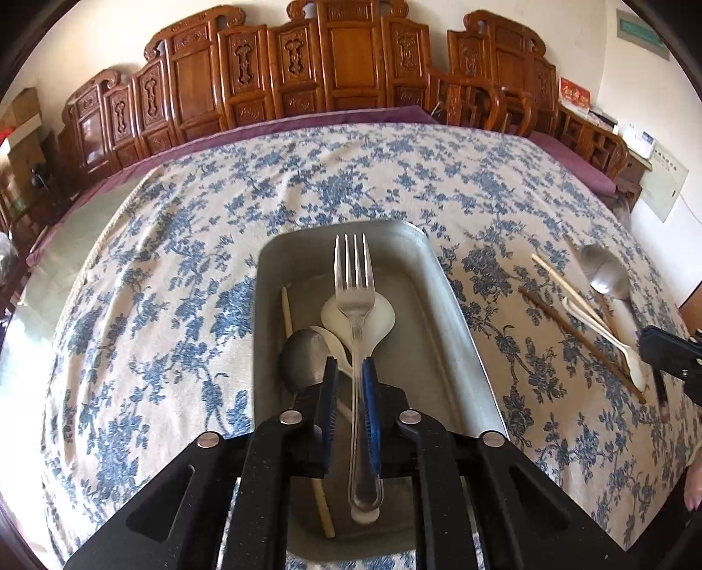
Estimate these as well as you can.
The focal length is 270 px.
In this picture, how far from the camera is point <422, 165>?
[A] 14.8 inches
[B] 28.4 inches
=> A
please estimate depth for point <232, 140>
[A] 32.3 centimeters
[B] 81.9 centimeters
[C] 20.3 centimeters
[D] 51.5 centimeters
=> B
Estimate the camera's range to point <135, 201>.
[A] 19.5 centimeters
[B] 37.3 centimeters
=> B
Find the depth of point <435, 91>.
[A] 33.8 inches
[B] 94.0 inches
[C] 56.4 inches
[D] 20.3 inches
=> A
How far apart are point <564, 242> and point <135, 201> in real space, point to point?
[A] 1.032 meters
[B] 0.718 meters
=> B
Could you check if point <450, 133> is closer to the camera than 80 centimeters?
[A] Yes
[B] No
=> A
